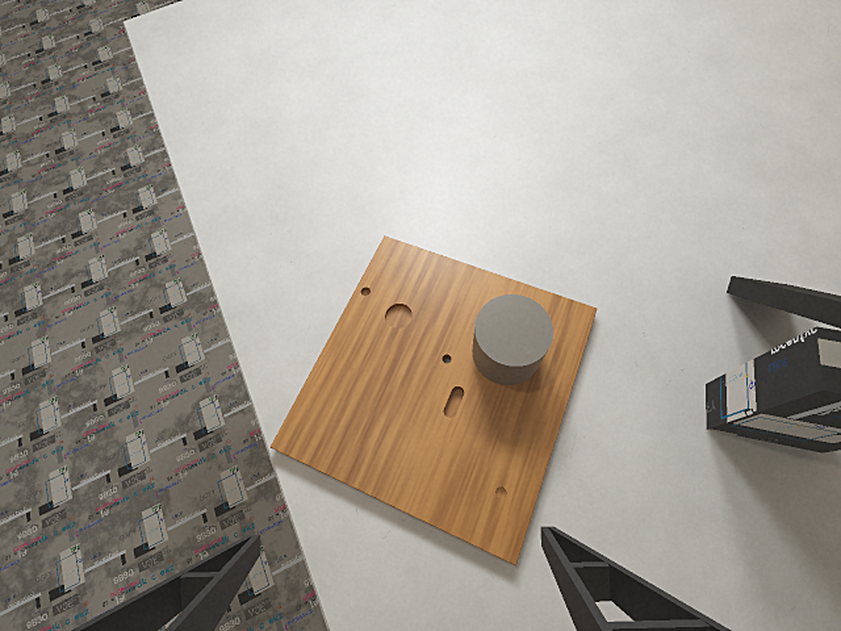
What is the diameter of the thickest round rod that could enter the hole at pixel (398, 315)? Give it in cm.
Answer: about 2.3 cm
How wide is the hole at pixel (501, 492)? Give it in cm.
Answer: about 0.8 cm
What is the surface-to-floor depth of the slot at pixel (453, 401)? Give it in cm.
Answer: about 0.8 cm
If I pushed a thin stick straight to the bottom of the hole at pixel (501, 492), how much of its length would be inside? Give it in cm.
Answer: about 0.3 cm
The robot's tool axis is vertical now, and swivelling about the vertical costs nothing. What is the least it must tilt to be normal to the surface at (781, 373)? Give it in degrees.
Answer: about 90°
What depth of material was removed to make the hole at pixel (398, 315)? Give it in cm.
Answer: about 0.5 cm
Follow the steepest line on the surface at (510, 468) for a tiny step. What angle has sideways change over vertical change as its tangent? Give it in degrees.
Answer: about 90°
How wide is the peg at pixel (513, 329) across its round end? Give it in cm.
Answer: about 5.4 cm
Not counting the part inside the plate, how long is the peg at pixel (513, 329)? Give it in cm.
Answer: about 4.9 cm
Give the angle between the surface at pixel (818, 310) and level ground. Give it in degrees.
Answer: about 90°
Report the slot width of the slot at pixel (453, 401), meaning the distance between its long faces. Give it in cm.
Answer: about 1.0 cm
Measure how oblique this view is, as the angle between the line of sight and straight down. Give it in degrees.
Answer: about 24°
